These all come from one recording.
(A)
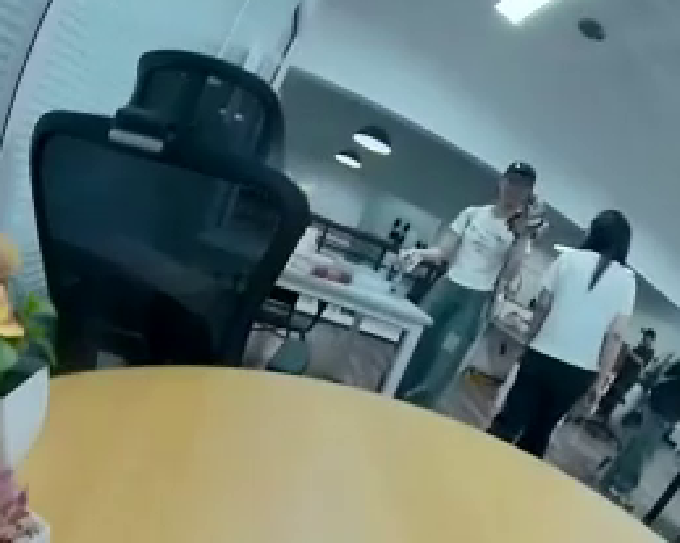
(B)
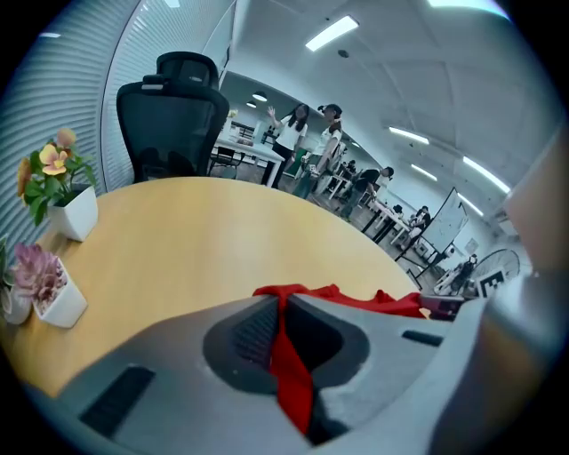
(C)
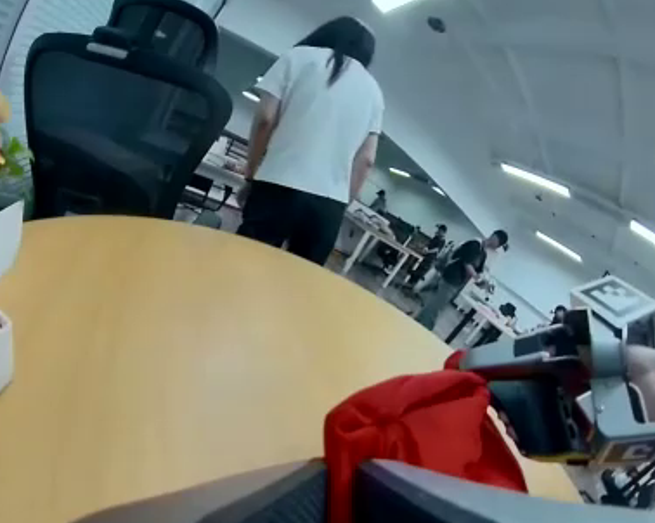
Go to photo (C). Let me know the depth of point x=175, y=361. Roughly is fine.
190 millimeters
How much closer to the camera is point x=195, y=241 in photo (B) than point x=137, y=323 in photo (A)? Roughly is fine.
554 millimeters
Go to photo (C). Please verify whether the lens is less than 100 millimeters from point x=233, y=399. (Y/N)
N
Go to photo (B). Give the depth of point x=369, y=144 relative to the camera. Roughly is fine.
3784 millimeters
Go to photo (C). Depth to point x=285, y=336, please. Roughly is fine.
303 millimeters
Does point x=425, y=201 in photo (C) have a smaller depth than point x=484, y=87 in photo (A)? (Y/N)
N
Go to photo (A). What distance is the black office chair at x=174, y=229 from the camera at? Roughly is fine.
675 millimeters
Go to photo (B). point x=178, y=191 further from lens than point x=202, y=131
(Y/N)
N
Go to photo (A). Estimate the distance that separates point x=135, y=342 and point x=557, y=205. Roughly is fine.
4388 millimeters
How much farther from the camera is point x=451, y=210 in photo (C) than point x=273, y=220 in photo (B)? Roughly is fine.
4986 millimeters
